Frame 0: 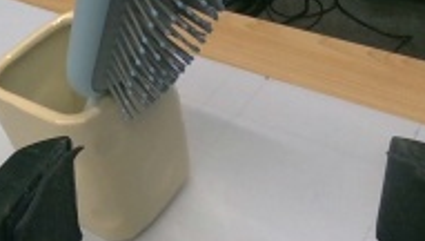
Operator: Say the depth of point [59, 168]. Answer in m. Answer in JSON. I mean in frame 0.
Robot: {"result_m": 0.089}
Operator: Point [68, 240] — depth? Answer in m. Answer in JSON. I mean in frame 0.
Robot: {"result_m": 0.093}
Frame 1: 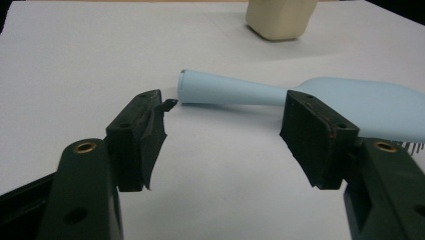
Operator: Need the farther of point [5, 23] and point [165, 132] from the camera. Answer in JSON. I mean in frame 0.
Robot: {"result": "point [5, 23]"}
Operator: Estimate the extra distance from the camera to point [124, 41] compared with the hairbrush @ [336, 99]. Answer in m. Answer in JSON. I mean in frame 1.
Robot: {"result_m": 0.093}
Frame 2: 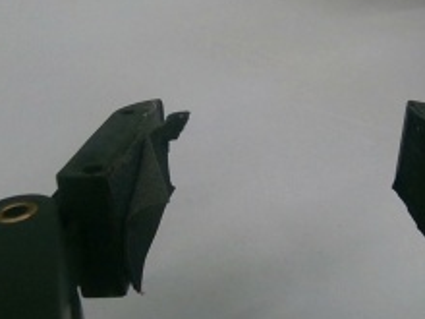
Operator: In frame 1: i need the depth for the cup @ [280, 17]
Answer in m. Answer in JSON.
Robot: {"result_m": 0.308}
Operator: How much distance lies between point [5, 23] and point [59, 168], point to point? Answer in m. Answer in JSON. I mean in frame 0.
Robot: {"result_m": 0.466}
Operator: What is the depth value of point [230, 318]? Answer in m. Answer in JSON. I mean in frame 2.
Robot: {"result_m": 0.133}
